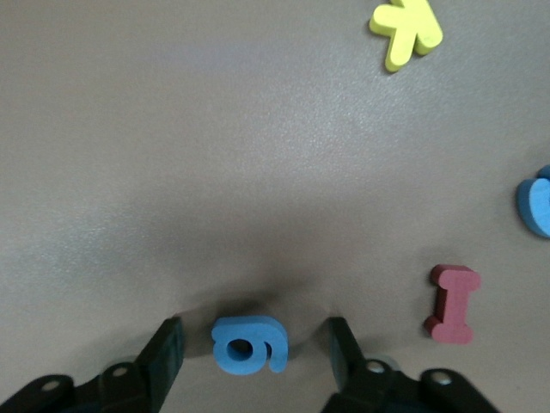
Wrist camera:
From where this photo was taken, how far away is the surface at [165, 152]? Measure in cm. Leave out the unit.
14.5
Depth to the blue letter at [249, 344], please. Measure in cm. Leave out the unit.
15.0
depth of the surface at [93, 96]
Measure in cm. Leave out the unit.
14.4
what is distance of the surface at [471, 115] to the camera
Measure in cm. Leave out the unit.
13.8
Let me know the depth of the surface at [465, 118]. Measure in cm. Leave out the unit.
13.8
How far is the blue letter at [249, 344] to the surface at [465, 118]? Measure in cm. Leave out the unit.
13.5
